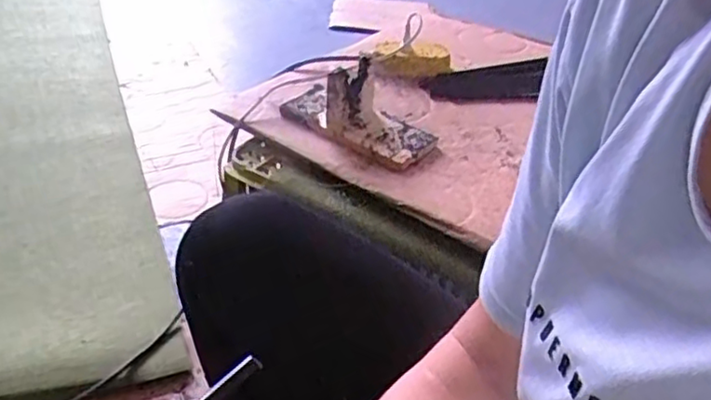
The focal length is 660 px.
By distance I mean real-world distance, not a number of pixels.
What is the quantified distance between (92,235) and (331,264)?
2.204 ft

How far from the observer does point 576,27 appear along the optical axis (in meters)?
0.314

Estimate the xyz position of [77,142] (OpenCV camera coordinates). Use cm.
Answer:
(-56.6, -11.7, 135.4)

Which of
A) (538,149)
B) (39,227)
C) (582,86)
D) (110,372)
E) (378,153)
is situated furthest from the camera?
(39,227)

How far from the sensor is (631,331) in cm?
27.2

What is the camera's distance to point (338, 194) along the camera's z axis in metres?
0.760

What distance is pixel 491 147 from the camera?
0.846m

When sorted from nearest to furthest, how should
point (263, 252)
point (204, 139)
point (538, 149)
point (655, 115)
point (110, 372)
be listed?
point (655, 115), point (538, 149), point (263, 252), point (110, 372), point (204, 139)

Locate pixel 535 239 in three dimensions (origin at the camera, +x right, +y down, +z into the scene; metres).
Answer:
(0.098, 0.021, 0.361)

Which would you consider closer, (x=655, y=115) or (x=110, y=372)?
(x=655, y=115)

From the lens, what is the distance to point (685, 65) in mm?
252

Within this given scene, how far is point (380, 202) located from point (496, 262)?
34.7 centimetres

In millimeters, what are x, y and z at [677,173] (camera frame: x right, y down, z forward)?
(122, -10, 253)

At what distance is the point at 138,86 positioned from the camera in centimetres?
159.0

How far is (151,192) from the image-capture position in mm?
1255

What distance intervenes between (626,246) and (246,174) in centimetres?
61.4

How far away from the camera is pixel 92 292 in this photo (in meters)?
1.012

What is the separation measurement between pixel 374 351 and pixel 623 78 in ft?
1.306

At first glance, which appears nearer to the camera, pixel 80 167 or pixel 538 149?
pixel 538 149

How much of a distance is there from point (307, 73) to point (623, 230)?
2.402 feet

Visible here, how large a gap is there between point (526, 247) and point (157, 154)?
1.132m

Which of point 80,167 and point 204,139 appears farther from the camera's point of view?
point 204,139

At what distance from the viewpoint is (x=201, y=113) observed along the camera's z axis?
152.7 cm
